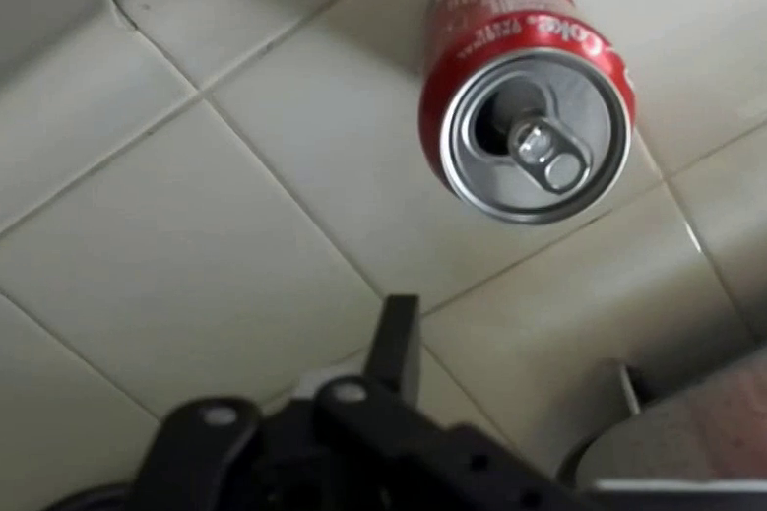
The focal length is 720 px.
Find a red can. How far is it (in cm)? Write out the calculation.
Position in the image: (526, 100)
Opposite edges: (431, 166), (597, 32)
Apparent size = √((597 - 431)² + (166 - 32)²) = 213 px
Real size ≈ 5.9 cm
Distance from the camera = focal length × real size / apparent size = 720 × 5.9 / 213 = 19.9 cm
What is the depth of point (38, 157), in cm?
31.9
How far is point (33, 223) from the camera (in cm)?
33.7
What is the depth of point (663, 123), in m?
0.335
